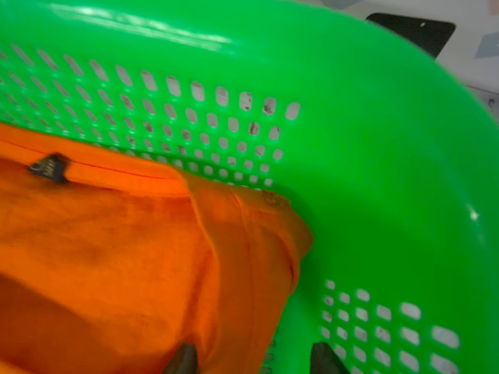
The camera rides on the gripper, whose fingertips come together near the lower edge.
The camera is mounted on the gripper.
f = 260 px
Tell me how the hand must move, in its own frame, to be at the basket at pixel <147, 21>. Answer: Roughly 2.9 cm to the left, 9.8 cm up and 1.9 cm forward.
